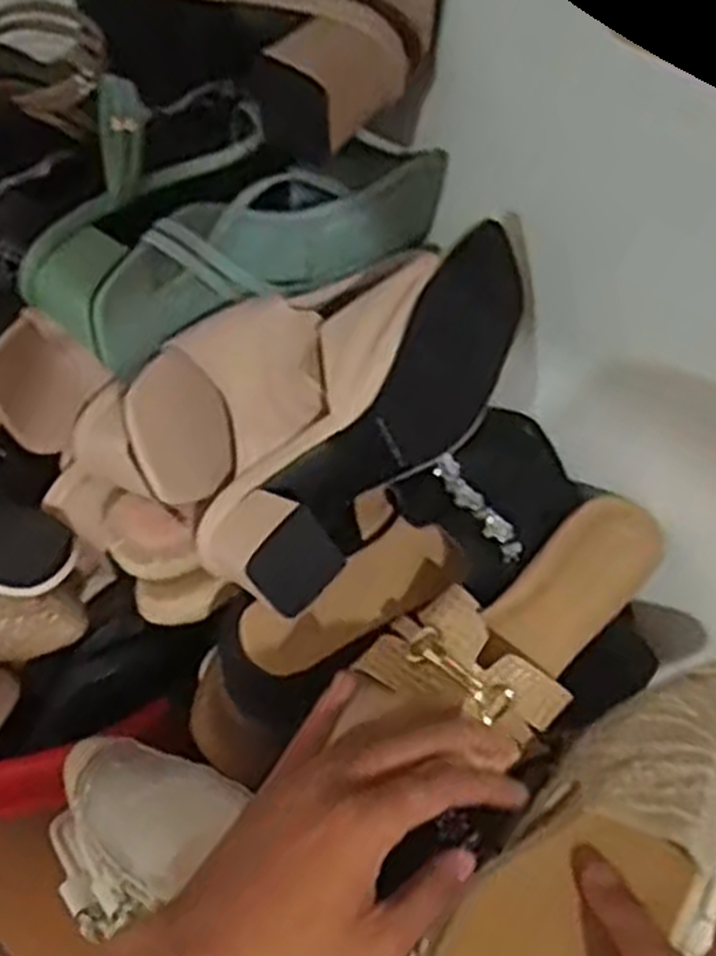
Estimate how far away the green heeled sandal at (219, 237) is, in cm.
54.3
